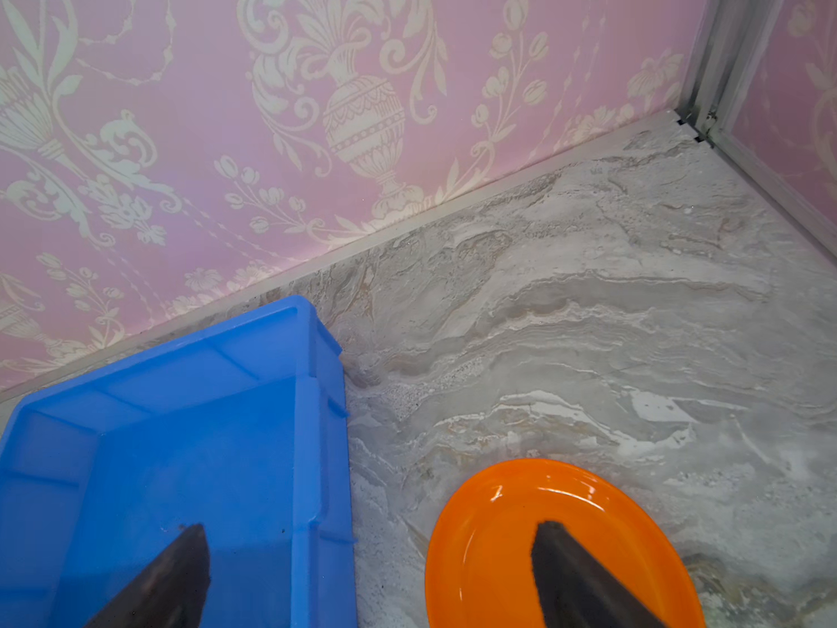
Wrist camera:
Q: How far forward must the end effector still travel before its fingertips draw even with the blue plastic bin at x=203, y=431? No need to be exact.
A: approximately 26 cm
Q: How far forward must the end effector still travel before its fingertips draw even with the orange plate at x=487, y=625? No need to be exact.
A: approximately 8 cm
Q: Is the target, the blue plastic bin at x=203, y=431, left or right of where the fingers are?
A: left
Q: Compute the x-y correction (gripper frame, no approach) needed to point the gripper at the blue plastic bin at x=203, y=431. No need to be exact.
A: left by 18 cm; down by 19 cm
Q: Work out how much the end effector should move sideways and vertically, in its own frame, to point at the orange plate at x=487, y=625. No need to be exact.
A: right by 8 cm; down by 18 cm
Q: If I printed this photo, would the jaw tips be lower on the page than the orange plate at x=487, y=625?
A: no
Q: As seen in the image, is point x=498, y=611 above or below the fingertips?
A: below
